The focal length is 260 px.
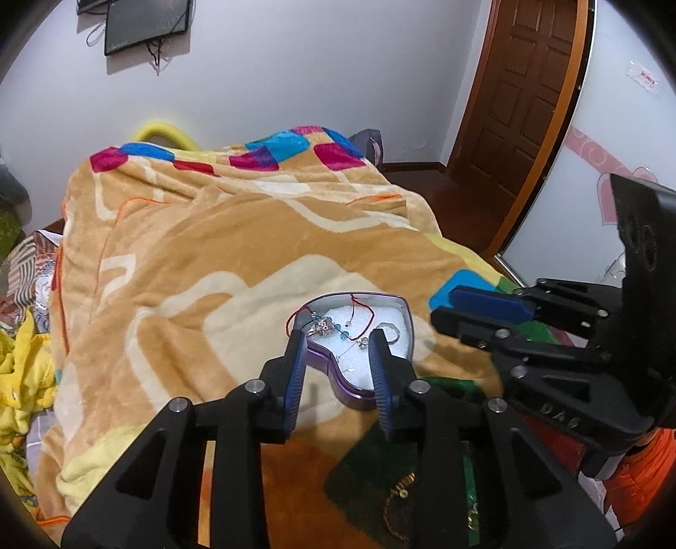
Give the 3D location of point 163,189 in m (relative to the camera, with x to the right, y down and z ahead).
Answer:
(-0.328, -0.154, 0.388)

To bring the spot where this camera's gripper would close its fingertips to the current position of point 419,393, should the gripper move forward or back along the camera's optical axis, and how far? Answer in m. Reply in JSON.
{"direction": "back", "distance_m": 0.054}

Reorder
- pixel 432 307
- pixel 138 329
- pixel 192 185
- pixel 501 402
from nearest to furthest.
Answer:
pixel 501 402
pixel 138 329
pixel 432 307
pixel 192 185

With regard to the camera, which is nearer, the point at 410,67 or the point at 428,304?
the point at 428,304

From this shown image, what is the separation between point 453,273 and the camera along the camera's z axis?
29.8cm

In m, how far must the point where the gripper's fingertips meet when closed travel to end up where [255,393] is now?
0.061

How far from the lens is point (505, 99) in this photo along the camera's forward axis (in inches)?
47.52

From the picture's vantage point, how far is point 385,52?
1.074m

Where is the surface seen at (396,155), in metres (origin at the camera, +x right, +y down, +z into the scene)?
(0.416, -0.846, 1.722)

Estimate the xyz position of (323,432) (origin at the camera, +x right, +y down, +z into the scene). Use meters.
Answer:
(-0.011, 0.114, 0.160)

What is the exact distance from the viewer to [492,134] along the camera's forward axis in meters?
1.423

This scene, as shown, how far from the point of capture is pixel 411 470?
13.9 cm

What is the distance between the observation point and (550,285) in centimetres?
13.1

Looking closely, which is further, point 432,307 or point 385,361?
point 432,307

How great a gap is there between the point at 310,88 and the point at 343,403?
1406mm

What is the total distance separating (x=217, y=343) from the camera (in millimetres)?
197

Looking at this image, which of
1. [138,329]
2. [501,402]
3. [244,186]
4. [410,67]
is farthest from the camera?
[410,67]

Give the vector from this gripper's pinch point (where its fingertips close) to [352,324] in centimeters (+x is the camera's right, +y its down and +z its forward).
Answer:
(1.2, 0.9, 8.7)

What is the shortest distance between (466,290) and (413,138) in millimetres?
1867

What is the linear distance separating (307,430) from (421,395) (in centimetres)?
12.1

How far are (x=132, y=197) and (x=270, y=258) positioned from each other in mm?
345

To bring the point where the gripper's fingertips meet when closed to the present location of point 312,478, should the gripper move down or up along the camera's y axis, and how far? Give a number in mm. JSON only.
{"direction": "down", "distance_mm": 102}

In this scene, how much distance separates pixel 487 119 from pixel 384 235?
181.5cm

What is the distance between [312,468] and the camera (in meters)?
0.137

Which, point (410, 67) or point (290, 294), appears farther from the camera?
point (410, 67)

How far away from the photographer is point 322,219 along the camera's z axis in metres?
0.316

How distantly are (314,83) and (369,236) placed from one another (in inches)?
47.93
